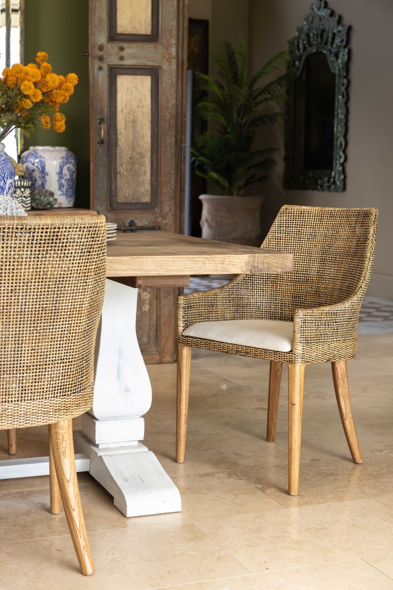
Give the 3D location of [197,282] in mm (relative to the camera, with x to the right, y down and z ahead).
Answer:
(12, -120, 7547)

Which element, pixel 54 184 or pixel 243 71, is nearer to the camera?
pixel 54 184

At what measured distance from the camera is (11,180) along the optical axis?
2543mm

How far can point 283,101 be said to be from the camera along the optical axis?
7.80 metres

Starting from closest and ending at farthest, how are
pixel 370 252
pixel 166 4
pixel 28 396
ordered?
pixel 28 396 → pixel 370 252 → pixel 166 4

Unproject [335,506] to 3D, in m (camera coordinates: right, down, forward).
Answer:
(0.41, 0.63, 2.35)

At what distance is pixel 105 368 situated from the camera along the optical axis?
246 centimetres

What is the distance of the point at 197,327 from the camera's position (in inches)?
104

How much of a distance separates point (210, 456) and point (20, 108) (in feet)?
4.40

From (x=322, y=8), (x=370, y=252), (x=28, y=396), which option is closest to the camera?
(x=28, y=396)

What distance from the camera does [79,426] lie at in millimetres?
3184

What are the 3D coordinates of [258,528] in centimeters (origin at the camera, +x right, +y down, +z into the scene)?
(17, 64, 217)

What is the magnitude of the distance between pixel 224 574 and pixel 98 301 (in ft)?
2.39

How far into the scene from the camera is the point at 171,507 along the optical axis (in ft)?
7.47

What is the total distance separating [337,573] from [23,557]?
78 centimetres

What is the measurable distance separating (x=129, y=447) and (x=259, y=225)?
563 cm

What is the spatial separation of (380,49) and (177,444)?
16.8 ft

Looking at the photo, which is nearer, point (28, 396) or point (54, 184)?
point (28, 396)

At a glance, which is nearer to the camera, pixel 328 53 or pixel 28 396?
pixel 28 396

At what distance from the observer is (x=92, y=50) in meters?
3.95

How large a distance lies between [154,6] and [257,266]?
241 centimetres

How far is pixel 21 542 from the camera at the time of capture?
206 centimetres

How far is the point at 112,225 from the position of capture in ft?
7.82
